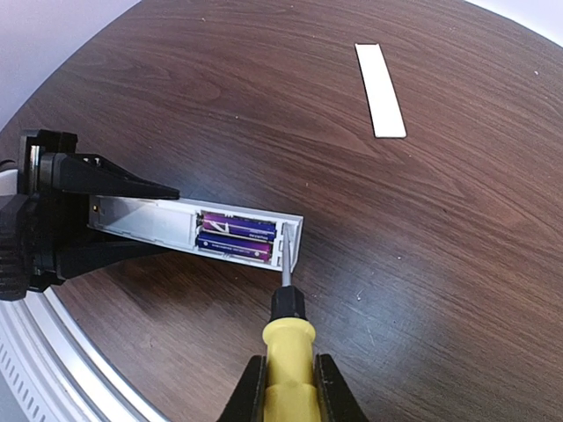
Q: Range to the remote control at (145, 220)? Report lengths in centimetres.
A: ~17.1cm
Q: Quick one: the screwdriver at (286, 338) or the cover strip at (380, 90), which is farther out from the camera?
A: the cover strip
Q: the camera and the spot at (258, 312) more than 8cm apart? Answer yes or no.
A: yes
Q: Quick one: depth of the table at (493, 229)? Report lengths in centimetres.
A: ~20.5cm
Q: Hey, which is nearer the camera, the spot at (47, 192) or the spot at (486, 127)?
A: the spot at (47, 192)
